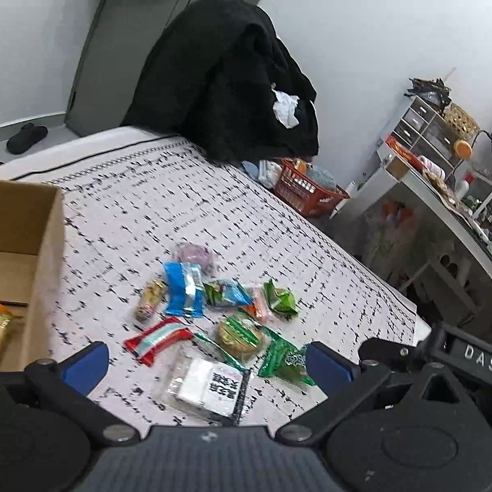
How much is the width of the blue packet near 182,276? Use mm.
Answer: 40mm
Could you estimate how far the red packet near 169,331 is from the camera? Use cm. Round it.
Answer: 29cm
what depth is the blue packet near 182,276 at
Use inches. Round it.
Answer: 14in
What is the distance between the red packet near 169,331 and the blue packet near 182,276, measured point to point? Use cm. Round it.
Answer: 8cm
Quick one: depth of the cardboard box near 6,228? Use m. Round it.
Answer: 0.26m
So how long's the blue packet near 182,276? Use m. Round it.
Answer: 0.06m
